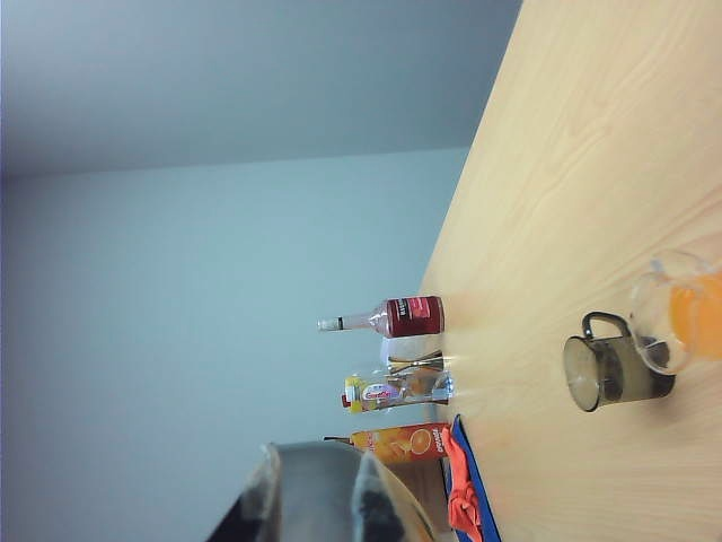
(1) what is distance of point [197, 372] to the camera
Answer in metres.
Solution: roughly 2.35 m
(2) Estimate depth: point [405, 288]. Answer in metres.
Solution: roughly 2.56 m
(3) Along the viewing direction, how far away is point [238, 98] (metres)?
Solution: roughly 2.34 m
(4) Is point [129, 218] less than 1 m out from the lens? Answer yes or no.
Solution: no
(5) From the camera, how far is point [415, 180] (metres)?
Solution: roughly 2.82 m
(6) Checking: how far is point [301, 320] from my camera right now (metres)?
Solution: roughly 2.47 m
